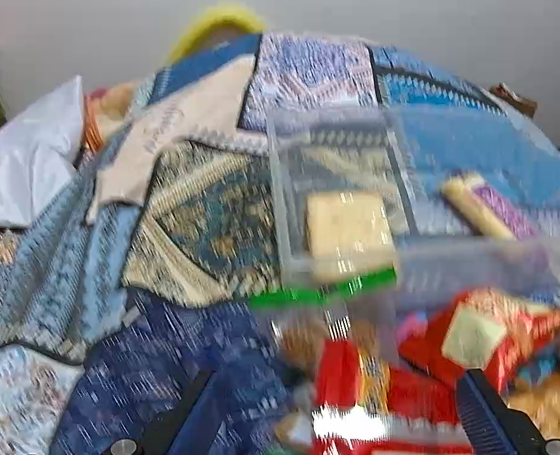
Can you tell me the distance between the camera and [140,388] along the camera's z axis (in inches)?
7.37

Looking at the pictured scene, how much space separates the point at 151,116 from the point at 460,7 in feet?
4.225

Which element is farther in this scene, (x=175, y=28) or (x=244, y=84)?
(x=175, y=28)

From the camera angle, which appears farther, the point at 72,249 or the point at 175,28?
the point at 175,28

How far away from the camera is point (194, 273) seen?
0.928 feet

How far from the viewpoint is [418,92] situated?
1.539 ft

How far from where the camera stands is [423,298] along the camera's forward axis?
225 millimetres

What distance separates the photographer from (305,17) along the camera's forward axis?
1182mm

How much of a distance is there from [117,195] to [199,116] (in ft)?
0.462

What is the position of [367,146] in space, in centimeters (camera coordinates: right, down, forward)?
(8.9, -8.6, 37.2)

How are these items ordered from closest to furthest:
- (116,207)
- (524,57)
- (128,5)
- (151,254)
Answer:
1. (151,254)
2. (116,207)
3. (128,5)
4. (524,57)

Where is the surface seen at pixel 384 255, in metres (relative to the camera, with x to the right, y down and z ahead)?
(0.054, 0.014, 0.187)

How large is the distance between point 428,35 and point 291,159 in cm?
123.0

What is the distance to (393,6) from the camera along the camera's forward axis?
1146 millimetres

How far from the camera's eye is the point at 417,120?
1.260 feet

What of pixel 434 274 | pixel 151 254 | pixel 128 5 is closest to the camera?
pixel 434 274

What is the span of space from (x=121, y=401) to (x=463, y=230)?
0.295 metres

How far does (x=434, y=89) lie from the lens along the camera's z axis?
1.585 feet

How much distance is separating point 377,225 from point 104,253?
0.222 metres

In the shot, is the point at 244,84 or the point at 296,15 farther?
the point at 296,15

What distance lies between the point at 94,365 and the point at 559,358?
31.8 cm

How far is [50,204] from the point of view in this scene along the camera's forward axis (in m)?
0.390

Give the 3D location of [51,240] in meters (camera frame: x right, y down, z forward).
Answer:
(-0.244, 0.005, 0.338)
